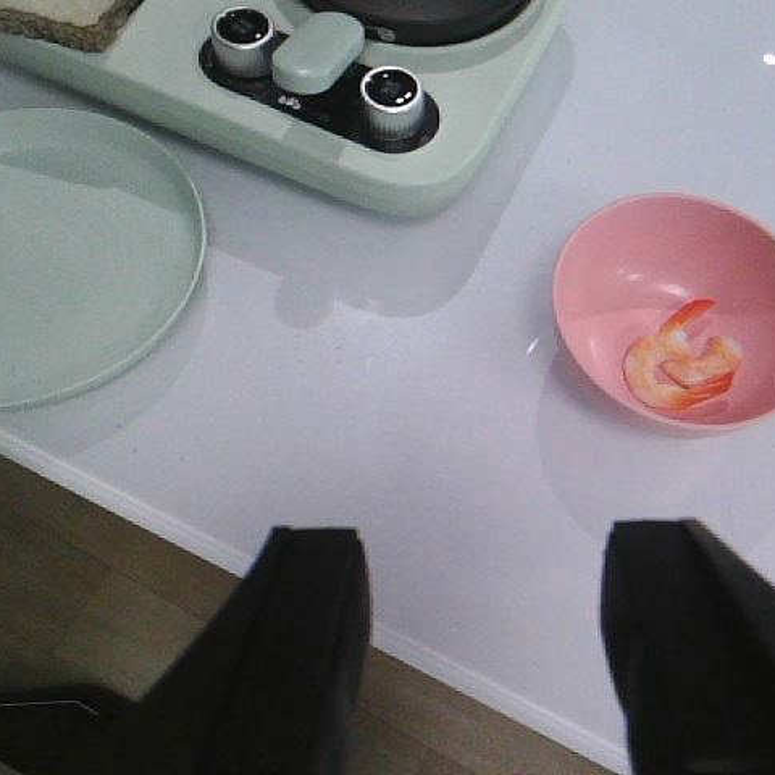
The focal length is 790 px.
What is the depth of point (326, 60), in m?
0.379
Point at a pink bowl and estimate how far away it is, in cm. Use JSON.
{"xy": [648, 254], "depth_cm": 43.3}
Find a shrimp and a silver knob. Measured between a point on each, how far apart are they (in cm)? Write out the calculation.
Shrimp: pixel (703, 378), depth ≈ 41.4 cm
Silver knob: pixel (389, 89), depth ≈ 40.5 cm
Offset across the image ≈ 21.8 cm
Depth offset = 41.4 - 40.5 = 0.9 cm
Total distance = sqrt(offset across the image^2 + depth offset^2) = sqrt(21.8^2 + 0.9^2) = 21.8 cm
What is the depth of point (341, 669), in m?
0.095
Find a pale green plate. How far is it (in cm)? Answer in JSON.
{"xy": [81, 222], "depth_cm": 43.6}
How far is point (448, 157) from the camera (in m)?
0.414
